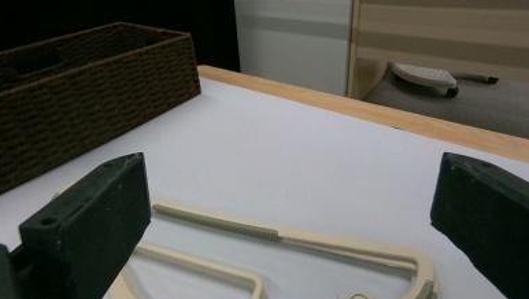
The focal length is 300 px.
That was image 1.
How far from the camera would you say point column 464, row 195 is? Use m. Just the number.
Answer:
0.08
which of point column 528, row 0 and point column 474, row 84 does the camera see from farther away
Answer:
point column 474, row 84
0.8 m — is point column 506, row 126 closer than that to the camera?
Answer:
no
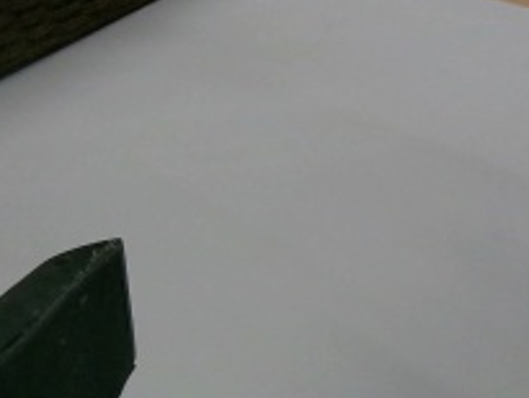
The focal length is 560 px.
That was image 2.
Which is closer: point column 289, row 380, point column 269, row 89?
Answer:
point column 289, row 380
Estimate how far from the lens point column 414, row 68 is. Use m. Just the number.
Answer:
0.38
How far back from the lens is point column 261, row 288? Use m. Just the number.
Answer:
0.26
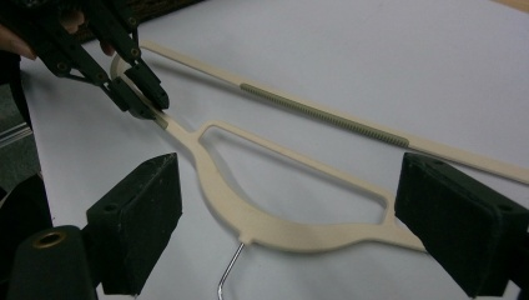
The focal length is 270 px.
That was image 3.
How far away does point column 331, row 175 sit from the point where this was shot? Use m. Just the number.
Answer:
0.20
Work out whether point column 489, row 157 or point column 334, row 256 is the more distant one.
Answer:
point column 489, row 157
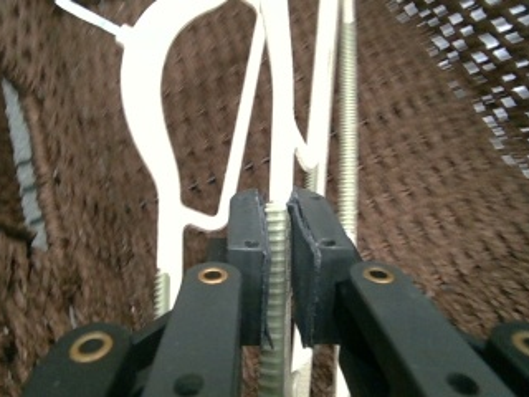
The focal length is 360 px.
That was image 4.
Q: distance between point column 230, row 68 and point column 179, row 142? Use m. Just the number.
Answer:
0.07
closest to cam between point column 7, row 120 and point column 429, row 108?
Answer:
point column 7, row 120
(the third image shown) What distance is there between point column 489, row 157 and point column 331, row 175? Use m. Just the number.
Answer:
0.12
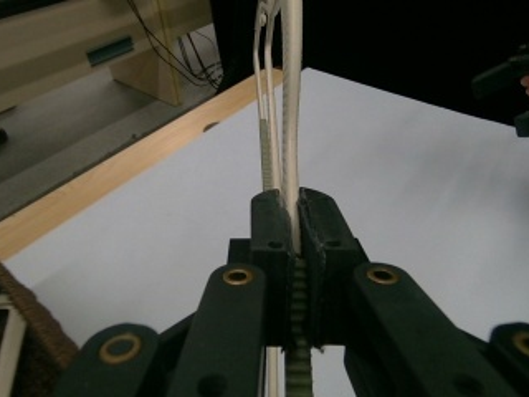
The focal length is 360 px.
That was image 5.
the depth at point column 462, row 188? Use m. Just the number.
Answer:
0.46
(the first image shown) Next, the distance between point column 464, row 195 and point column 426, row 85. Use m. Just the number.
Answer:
1.94
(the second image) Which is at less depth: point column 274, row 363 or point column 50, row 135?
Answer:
point column 274, row 363
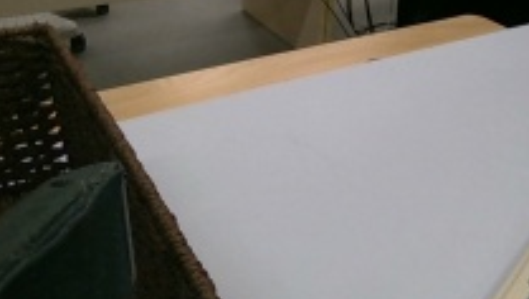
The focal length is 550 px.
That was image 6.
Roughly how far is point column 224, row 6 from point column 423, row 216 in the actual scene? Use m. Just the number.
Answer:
2.11
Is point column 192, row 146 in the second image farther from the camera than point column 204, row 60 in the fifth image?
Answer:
no
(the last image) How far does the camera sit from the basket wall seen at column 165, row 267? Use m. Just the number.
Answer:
0.21
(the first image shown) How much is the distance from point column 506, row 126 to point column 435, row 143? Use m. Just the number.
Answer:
1.42
